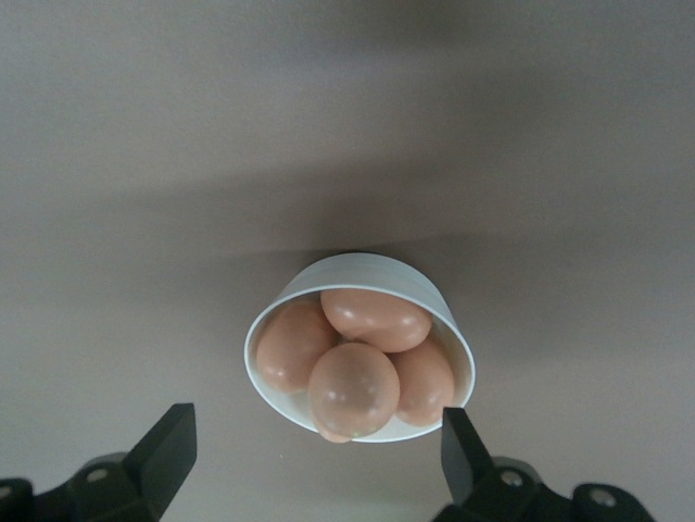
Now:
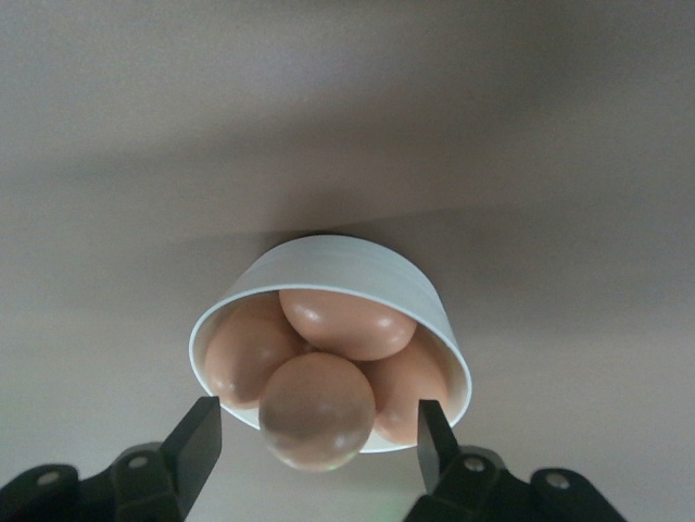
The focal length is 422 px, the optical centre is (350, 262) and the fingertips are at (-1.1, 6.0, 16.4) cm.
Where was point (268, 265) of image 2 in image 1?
[312, 274]
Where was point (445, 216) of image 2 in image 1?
[451, 239]
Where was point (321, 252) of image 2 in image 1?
[354, 264]
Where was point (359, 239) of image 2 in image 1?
[384, 256]
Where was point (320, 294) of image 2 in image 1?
[356, 292]
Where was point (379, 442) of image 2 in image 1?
[398, 423]
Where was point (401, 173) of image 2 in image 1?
[417, 204]
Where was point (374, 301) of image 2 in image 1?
[400, 298]
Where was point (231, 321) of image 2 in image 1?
[280, 320]
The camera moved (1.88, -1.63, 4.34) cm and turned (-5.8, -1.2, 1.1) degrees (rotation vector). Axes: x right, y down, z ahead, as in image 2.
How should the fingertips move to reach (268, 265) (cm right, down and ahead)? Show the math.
Match in image 1: (312, 274)
Lens distortion: small
With the camera's turn undone = (312, 274) rotated by (5.8, 1.2, -1.1) degrees = (321, 232)
Parallax in x = 321 - 268 = 53 px
Pixels from centre = 321 - 350 = -29 px
Depth = (focal length · move right - pixels from centre · move ahead) / parallax = (422 · 1.88 - (-29) · 4.34) / 53 = (793.36 - (-125.86)) / 53 = 919.22 / 53 = 17.3 cm
Right of the camera = (x - centre x) · depth / focal length = (268 - 350) · 17.3 / 422 = -3.4 cm
Down from the camera = (y - centre y) · depth / focal length = (265 - 262) · 17.3 / 422 = 0.1 cm
From the fingertips = (right, down, depth) - fingertips = (-3.4, 0.1, 17.3) - (-1.1, 6.0, 16.4) = (-2.3, -5.9, 0.9) cm
Would closing now pinch that exact spot? no
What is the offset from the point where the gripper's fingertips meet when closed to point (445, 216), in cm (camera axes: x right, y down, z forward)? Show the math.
Match in image 1: (451, 239)
Lens distortion: small
With the camera's turn undone = (451, 239) rotated by (5.8, 1.2, -1.1) degrees = (461, 193)
Parallax in y = 193 - 216 = -23 px
Pixels from centre = 193 - 262 = -69 px
Depth = (focal length · move down - pixels from centre · move ahead) / parallax = (422 · (-1.63) - (-69) · 4.34) / (-23) = (-687.86 - (-299.46)) / (-23) = -388.4 / (-23) = 16.9 cm
Right of the camera = (x - centre x) · depth / focal length = (445 - 350) · 16.9 / 422 = 3.8 cm
Down from the camera = (y - centre y) · depth / focal length = (216 - 262) · 16.9 / 422 = -1.8 cm
From the fingertips = (right, down, depth) - fingertips = (3.8, -1.8, 16.9) - (-1.1, 6.0, 16.4) = (4.9, -7.8, 0.5) cm
Would closing now pinch that exact spot? no
